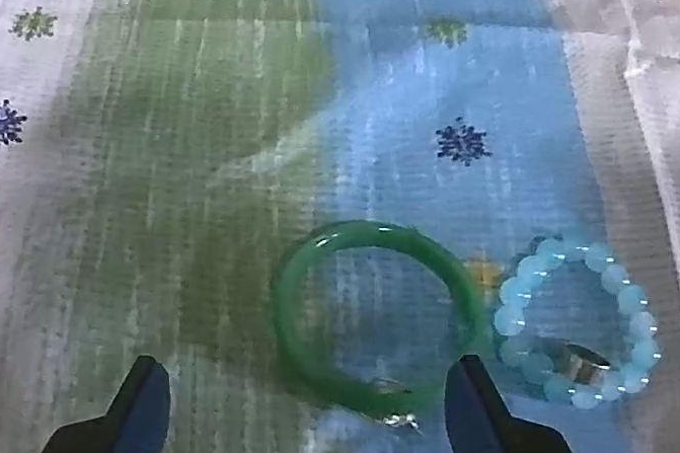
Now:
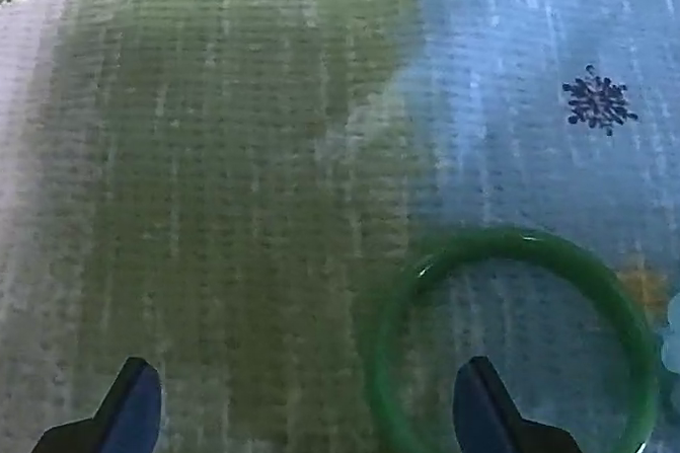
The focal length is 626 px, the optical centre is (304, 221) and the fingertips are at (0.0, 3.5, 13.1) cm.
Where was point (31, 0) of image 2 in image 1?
[56, 38]
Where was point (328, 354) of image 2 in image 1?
[249, 296]
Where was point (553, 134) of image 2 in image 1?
[424, 164]
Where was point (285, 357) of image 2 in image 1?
[220, 295]
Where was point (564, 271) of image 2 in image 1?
[424, 258]
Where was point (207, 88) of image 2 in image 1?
[181, 115]
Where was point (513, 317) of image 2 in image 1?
[382, 286]
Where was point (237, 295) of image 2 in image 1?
[190, 253]
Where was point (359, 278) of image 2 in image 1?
[275, 249]
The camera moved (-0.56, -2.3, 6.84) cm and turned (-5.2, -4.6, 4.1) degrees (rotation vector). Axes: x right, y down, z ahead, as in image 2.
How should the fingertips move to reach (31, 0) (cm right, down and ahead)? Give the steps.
Same point in image 1: (56, 38)
Lens distortion: noticeable, but triangulation still works here
Corrected for the turn = (56, 38) rotated by (5.2, 4.6, -4.1) degrees = (92, -2)
Disparity in x = 92 - 31 = 61 px
Pixels from centre = 92 - 304 = -212 px
Depth = (focal length * move right - pixels from centre * move ahead) / disparity = (626 * (-0.56) - (-212) * 6.84) / 61 = (-350.56 - (-1450.08)) / 61 = 1099.52 / 61 = 18.0 cm
Right of the camera: about -8.8 cm
Down from the camera: about -7.2 cm
From the fingertips = (right, down, depth) - fingertips = (-8.8, -7.2, 18.0) - (0.0, 3.5, 13.1) = (-8.8, -10.7, 4.9) cm
If I closed now, would that point be between the fingertips? no
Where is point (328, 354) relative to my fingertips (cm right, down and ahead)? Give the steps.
Same point in image 1: (249, 296)
Lens distortion: small
Corrected for the turn = (249, 296) rotated by (5.2, 4.6, -4.1) degrees = (303, 241)
Disparity in y = 241 - 354 = -113 px
Pixels from centre = 241 - 221 = 20 px
Depth = (focal length * move down - pixels from centre * move ahead) / disparity = (626 * (-2.3) - 20 * 6.84) / (-113) = (-1439.8 - 136.8) / (-113) = -1576.6 / (-113) = 14.0 cm
Right of the camera = (x - centre x) * depth / focal length = (328 - 304) * 14.0 / 626 = 0.5 cm
Down from the camera = (y - centre y) * depth / focal length = (354 - 221) * 14.0 / 626 = 3.0 cm
From the fingertips = (right, down, depth) - fingertips = (0.5, 3.0, 14.0) - (0.0, 3.5, 13.1) = (0.5, -0.5, 0.9) cm
If I closed now, would that point be between the fingertips? maybe
